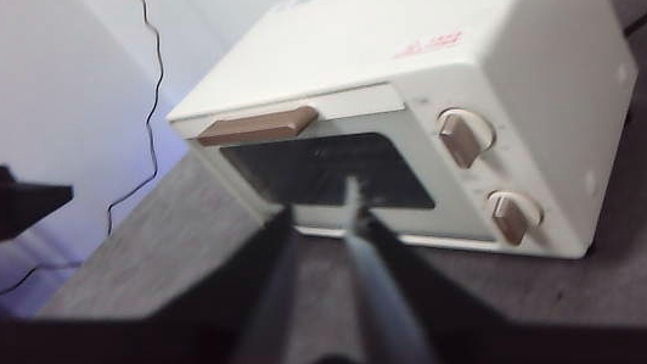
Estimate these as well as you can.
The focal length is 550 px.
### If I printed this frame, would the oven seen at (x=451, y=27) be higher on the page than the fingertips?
Yes.

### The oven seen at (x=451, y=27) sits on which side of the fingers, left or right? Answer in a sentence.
I'd say right.

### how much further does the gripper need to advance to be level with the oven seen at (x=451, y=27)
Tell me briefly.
The oven seen at (x=451, y=27): 22.1 cm.

